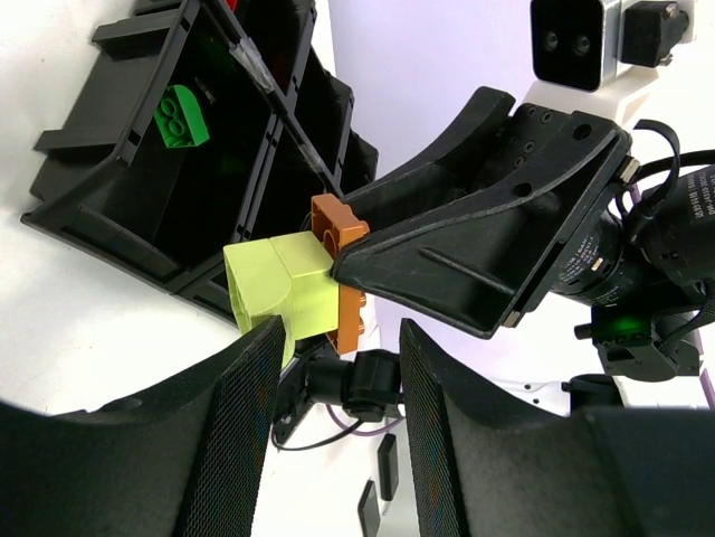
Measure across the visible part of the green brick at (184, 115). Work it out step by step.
Actual size ≈ 3.8 cm
Opposite edges: (157, 126), (200, 110)
Size in pixels = sqrt((200 - 157)^2 + (126 - 110)^2) = 46 px
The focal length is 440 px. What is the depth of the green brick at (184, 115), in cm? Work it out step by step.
Distance from the camera = focal length * actual size / size in pixels = 440 * 3.8 / 46 = 36.3 cm
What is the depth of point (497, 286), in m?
0.186
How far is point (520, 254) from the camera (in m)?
0.184
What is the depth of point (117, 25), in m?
0.297
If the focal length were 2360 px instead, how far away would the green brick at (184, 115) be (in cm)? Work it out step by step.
Distance from the camera = focal length * actual size / size in pixels = 2360 * 3.8 / 46 = 195.0 cm
